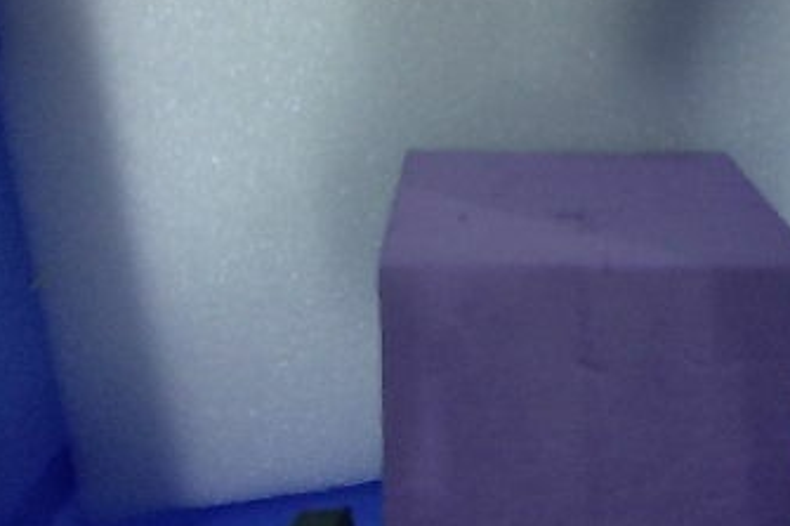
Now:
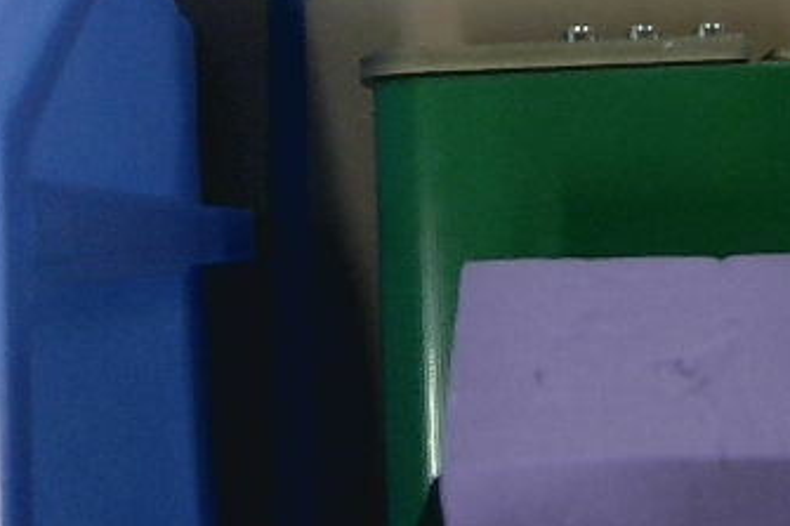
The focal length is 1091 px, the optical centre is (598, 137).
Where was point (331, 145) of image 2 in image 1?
out of view
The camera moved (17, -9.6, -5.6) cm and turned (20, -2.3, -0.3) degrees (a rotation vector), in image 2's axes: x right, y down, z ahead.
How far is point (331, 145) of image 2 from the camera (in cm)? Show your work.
Match in image 1: out of view, so can't triangulate
Depth ≈ 29.1 cm
